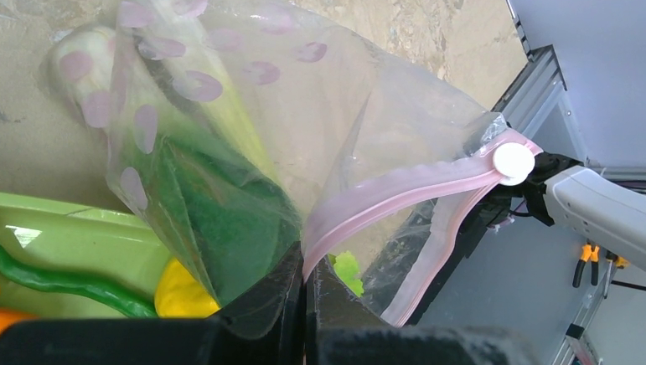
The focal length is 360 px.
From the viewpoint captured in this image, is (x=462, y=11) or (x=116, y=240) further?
(x=462, y=11)

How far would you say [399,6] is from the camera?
47.6 cm

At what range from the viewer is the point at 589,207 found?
1.217 ft

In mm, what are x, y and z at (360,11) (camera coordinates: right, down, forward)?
(46, -210, 446)

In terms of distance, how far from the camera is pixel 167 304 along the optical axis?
299 millimetres

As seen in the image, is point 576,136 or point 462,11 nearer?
point 462,11

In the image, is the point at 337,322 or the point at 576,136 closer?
the point at 337,322

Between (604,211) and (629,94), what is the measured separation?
41.4 centimetres

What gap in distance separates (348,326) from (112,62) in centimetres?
30.9

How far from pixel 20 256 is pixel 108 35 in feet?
0.622

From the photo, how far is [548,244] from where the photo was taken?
2.294 feet

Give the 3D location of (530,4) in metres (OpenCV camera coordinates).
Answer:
(0.366, -0.313, 0.631)

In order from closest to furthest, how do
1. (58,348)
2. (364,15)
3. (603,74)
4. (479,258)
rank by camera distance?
(58,348) < (364,15) < (479,258) < (603,74)

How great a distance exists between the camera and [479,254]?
1.925 ft

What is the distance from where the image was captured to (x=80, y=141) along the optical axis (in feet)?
1.002

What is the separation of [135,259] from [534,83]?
26.95 inches

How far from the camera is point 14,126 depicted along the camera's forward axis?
28.3 centimetres

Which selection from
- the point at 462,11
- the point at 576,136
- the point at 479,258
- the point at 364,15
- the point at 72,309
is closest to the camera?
the point at 72,309

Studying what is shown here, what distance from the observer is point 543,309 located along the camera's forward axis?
706 mm

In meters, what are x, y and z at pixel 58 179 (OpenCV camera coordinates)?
(-0.219, -0.002, 0.299)

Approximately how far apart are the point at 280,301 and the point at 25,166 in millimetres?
305

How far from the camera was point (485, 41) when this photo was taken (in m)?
0.575

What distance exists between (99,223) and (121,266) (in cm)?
4.4
